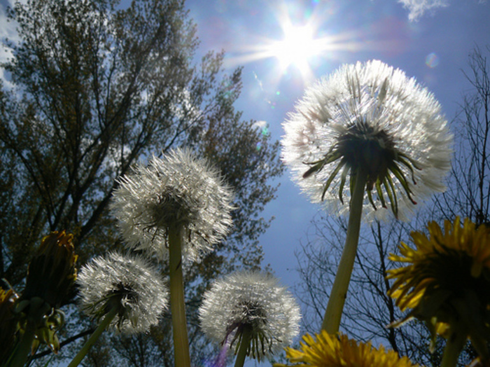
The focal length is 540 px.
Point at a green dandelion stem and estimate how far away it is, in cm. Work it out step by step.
Position in the image: (345, 258)
Endpoints: (330, 333), (363, 172)
Size in the image = sqrt((363 - 330)^2 + (333 - 172)^2) = 164 px
Actual size ≈ 3.8 cm
Depth = focal length * actual size / size in the image = 540 * 3.8 / 164 = 12.5 cm
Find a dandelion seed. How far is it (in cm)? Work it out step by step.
Position in the image: (368, 140)
Endpoints: (284, 125), (450, 156)
Size in the image = sqrt((450 - 284)^2 + (156 - 125)^2) = 169 px
Actual size ≈ 4.9 cm
Depth = focal length * actual size / size in the image = 540 * 4.9 / 169 = 15.7 cm
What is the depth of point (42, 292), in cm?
11.4
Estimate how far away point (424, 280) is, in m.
0.084
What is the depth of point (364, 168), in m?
0.141
